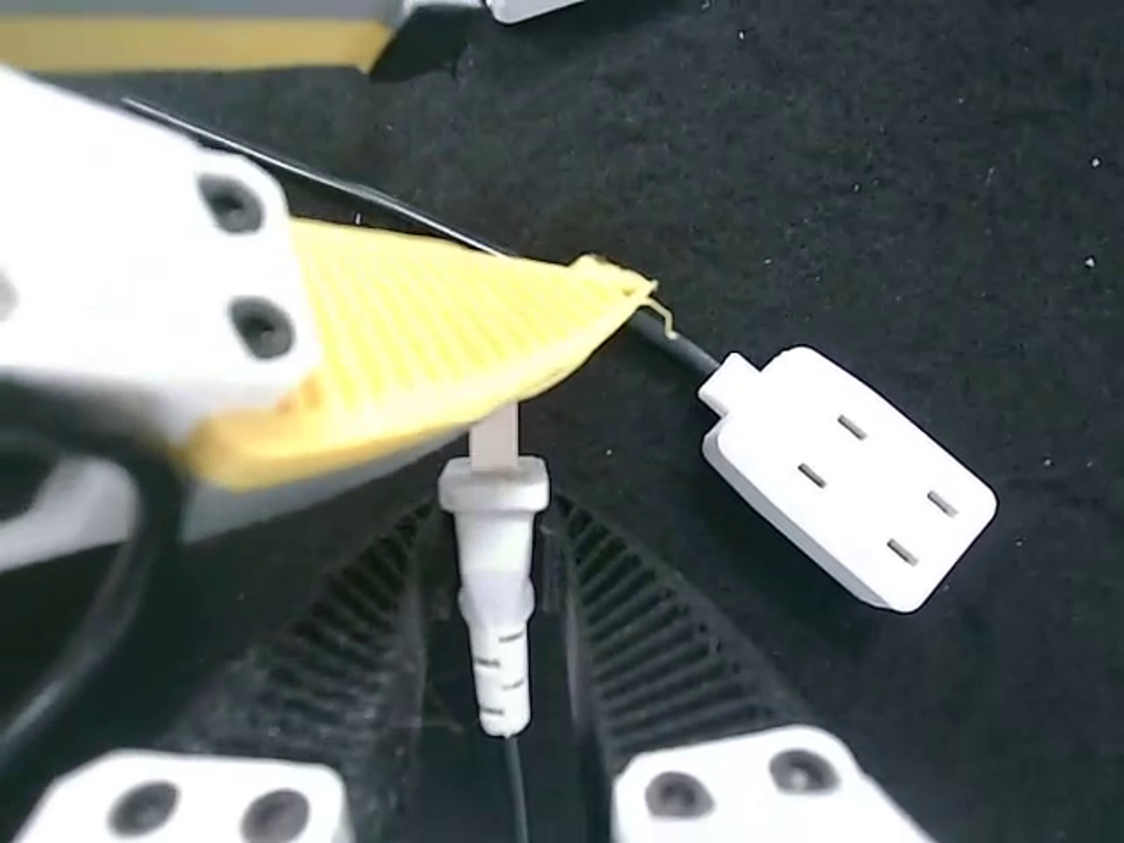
### Seen in the photo, is the socket at [850, 475] positioned left or right of the plug at [499, 580]?
[A] right [B] left
[A]

### Is the width of the socket at [850, 475] small enough for fingers that open to 1.8 centimetres?
[A] No [B] Yes
[A]

